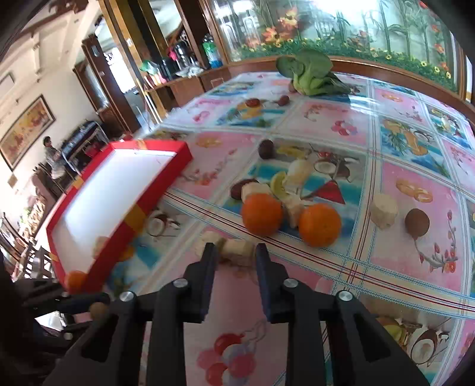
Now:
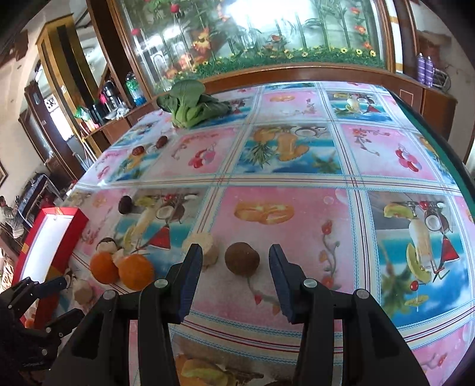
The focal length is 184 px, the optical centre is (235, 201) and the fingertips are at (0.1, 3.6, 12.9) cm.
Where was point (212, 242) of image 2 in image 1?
[396, 204]
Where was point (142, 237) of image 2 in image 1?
[302, 187]
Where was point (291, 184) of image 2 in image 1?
[427, 176]
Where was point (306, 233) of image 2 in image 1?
[441, 215]
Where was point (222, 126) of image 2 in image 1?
[346, 104]
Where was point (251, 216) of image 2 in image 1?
[408, 192]
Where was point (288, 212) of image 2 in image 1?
[430, 196]
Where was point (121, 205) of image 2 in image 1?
[263, 147]
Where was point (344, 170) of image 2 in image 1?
[452, 178]
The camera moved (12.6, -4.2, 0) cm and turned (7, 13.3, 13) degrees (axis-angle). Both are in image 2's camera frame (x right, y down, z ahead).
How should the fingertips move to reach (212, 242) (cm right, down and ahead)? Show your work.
Match in image 1: (396, 204)
Lens distortion: too large to triangulate
Estimated depth ≈ 13.9 cm
Right of the camera = (x - centre x) * depth / focal length = (212 - 235) * 13.9 / 184 = -1.7 cm
Down from the camera = (y - centre y) * depth / focal length = (242 - 201) * 13.9 / 184 = 3.1 cm
Offset = (right, down, depth) - fingertips = (-1.7, 3.1, 13.9) - (0.1, 3.6, 12.9) = (-1.8, -0.5, 1.0) cm
If I closed now, would that point be between the fingertips? maybe
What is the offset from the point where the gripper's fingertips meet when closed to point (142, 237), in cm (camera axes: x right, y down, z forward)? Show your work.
Match in image 1: (302, 187)
Lens distortion: too large to triangulate
Estimated depth ≈ 18.2 cm
Right of the camera ≈ -10.3 cm
Down from the camera ≈ 4.0 cm
Offset = (right, down, depth) - fingertips = (-10.3, 4.0, 18.2) - (0.1, 3.6, 12.9) = (-10.4, 0.4, 5.3) cm
If I closed now, would that point be between the fingertips? no
